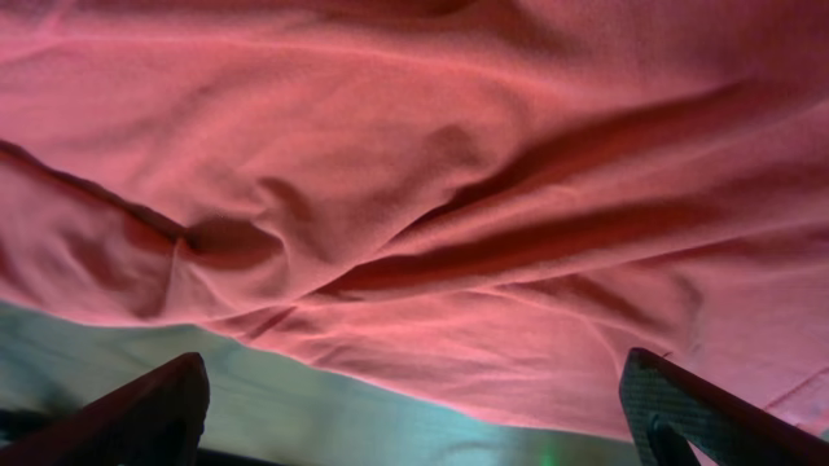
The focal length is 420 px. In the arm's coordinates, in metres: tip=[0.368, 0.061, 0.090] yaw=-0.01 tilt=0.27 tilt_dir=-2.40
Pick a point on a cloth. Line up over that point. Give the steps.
Cloth: at (454, 194)
Where the gripper would land: (459, 179)
Offset right in the image: about -0.002 m
Offset up in the image: about -0.008 m
Image right, in the arm's axes = (cos(yaw), sin(yaw)) = (cos(-0.01), sin(-0.01)) = (1.000, -0.010)
Image up, in the arm's axes = (-sin(yaw), cos(yaw)) = (0.010, 1.000)
Move = offset right * image right + offset up * image up = -0.002 * (1.000, -0.010) + (-0.008) * (0.010, 1.000) = (-0.002, -0.008) m
Goal = tip + move = (0.368, 0.061) + (-0.002, -0.008) = (0.366, 0.053) m
Distance to move = sqrt((-0.002)^2 + (-0.008)^2) = 0.008 m
Lined up already (within 0.02 m)? 0.008 < 0.02, so yes
